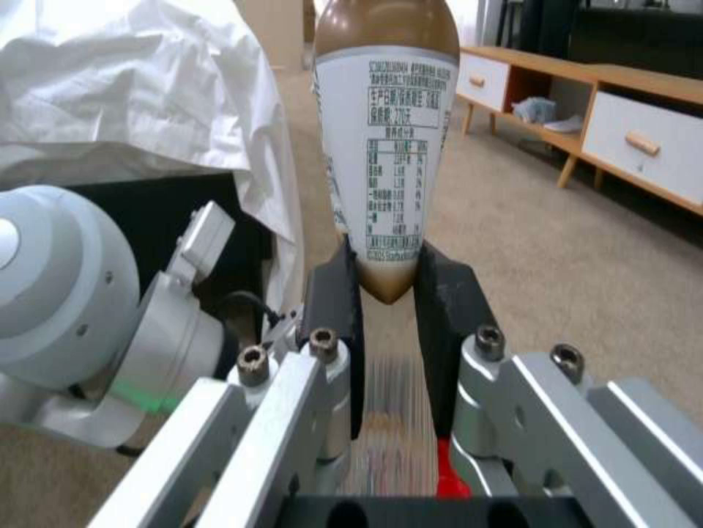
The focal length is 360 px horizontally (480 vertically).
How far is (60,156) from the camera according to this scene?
55.8 cm

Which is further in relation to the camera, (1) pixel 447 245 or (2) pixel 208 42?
(1) pixel 447 245

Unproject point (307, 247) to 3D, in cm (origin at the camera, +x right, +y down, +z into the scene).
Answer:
(-14.8, -4.7, 118.9)

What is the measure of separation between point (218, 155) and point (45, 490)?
1.691ft

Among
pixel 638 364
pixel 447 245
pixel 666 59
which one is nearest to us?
pixel 638 364

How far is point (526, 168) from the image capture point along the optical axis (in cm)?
181.3

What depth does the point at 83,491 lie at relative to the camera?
60.0cm

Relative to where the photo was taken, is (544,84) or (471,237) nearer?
(471,237)

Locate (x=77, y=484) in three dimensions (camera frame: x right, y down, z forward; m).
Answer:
(-0.472, 0.280, 0.608)

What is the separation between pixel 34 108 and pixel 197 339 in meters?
0.493

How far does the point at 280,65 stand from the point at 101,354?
387.2cm

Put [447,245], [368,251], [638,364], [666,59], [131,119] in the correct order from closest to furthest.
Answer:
1. [368,251]
2. [131,119]
3. [638,364]
4. [447,245]
5. [666,59]

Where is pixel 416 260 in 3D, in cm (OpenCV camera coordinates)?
(2.0, -0.1, 11.2)

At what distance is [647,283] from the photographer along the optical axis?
3.635 ft

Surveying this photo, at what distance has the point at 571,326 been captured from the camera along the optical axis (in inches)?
37.26

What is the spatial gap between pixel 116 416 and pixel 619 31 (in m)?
2.151

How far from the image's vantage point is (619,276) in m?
1.136

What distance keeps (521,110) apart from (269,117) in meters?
1.586

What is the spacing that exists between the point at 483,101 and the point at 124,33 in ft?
6.164

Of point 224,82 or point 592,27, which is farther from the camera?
point 592,27

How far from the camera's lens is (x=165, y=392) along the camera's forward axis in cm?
24.8

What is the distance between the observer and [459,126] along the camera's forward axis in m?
2.348

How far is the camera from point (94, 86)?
1.776 ft
